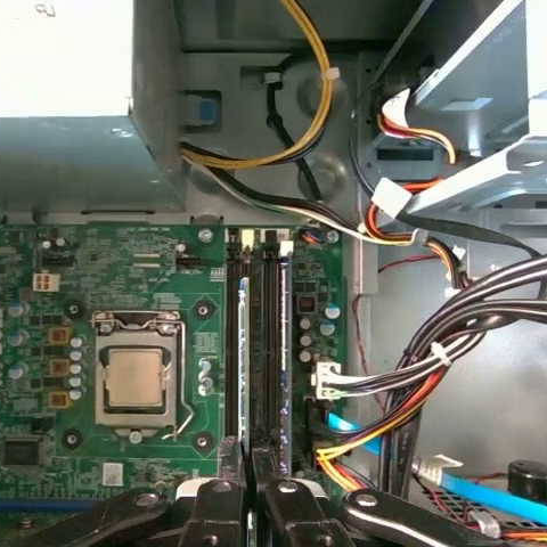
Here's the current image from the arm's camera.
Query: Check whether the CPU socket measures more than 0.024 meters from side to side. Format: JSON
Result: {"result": true}
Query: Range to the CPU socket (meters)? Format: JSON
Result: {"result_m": 0.257}
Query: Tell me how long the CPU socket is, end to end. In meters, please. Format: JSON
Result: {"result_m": 0.067}
